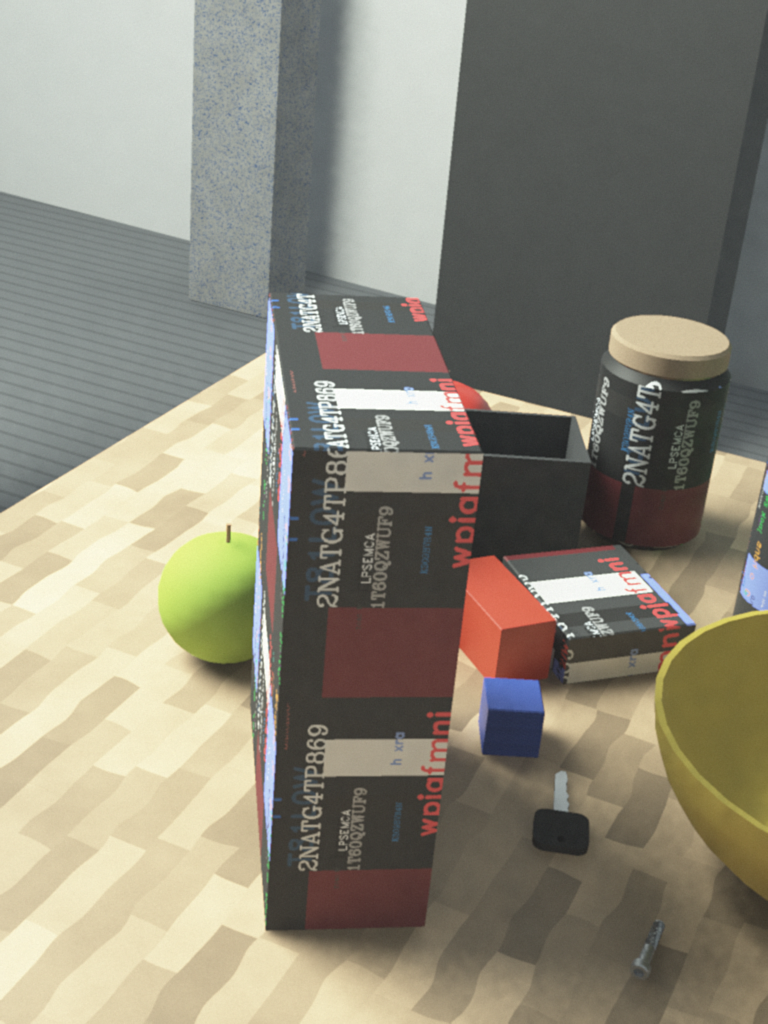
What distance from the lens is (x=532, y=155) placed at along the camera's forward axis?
105.68 inches

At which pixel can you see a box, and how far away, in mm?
[356, 607], 508 mm

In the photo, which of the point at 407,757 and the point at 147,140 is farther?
the point at 147,140

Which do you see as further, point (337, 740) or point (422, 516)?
point (337, 740)

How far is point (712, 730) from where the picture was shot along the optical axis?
2.201 feet

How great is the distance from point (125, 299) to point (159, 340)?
0.882ft

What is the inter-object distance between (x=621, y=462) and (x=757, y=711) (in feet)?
0.694

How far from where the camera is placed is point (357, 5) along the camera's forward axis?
3356 mm

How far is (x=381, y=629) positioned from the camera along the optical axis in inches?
20.21

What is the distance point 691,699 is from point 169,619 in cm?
25.3

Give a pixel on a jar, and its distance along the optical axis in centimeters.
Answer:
(655, 431), 83.9 centimeters

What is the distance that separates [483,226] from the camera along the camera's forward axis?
278.1cm

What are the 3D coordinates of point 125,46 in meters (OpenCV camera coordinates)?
(-0.659, -1.186, 3.713)

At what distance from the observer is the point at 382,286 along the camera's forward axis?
3604 mm

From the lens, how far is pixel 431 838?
1.840ft

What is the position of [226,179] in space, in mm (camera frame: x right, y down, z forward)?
(-352, -744, 3261)

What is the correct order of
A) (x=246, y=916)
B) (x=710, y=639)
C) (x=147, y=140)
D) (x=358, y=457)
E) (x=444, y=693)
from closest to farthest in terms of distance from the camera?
1. (x=358, y=457)
2. (x=444, y=693)
3. (x=246, y=916)
4. (x=710, y=639)
5. (x=147, y=140)

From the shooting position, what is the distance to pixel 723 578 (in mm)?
858

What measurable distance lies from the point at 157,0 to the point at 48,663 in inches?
126.45
